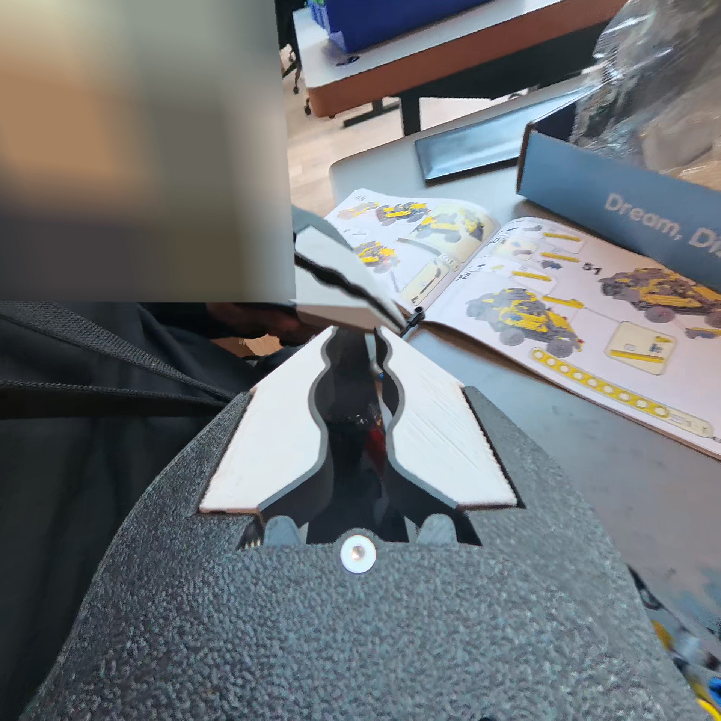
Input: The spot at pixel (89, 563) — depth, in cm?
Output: 13.3
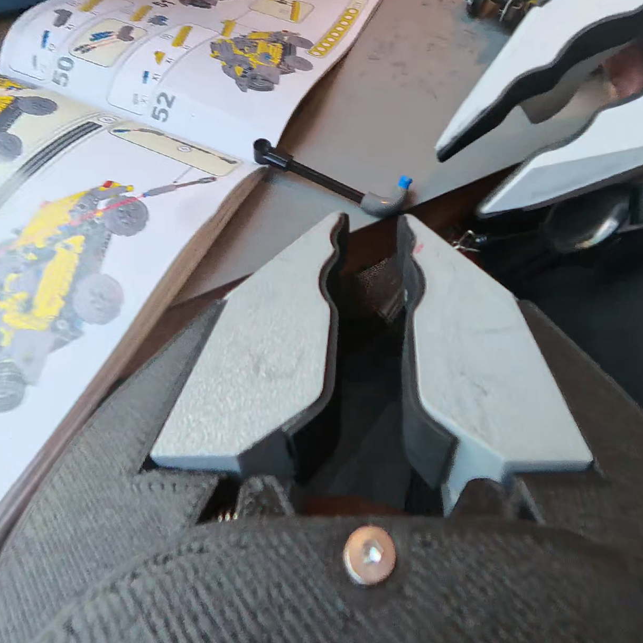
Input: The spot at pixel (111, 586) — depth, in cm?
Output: 5.6
